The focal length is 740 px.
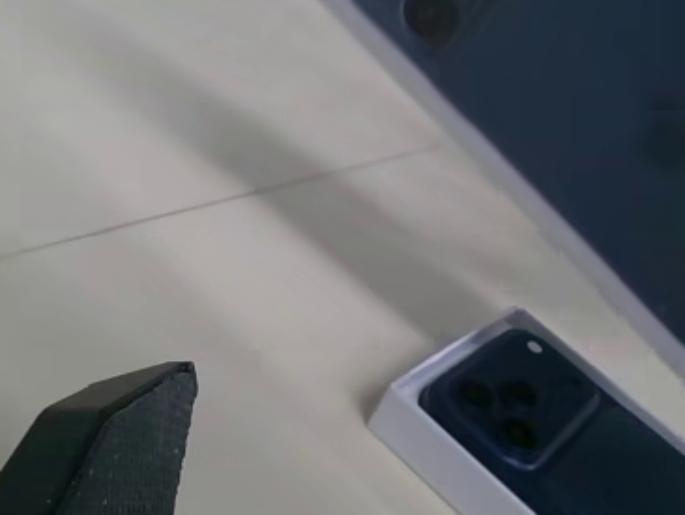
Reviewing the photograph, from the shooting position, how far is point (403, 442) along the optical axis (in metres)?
0.22

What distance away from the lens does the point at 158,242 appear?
260 millimetres

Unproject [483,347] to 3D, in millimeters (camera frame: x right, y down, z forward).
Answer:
(46, 30, 236)

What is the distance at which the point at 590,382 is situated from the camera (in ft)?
0.78

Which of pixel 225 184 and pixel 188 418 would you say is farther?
pixel 225 184

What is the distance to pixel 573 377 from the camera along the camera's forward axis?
0.24 meters

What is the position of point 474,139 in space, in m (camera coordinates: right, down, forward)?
(0.033, -0.029, 0.185)

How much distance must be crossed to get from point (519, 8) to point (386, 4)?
3.5 centimetres

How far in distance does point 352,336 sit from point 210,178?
0.09 m

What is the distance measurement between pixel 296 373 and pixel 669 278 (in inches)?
4.63

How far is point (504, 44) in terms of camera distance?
0.553ft

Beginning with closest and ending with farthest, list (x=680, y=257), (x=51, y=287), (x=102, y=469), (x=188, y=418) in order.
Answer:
(x=102, y=469), (x=188, y=418), (x=680, y=257), (x=51, y=287)

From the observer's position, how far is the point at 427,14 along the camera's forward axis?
0.18 metres

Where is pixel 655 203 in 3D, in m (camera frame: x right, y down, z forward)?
(0.069, -0.012, 0.161)

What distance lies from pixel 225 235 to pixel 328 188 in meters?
0.07

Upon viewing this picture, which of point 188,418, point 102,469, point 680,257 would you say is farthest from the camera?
point 680,257

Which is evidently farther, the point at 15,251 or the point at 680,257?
the point at 15,251

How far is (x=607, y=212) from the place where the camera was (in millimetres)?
171

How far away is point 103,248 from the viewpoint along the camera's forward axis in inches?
9.82

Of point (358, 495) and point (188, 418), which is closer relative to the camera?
point (188, 418)

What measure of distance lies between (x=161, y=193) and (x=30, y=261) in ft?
0.21

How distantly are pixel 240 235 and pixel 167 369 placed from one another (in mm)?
190

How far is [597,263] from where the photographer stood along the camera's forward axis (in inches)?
7.26
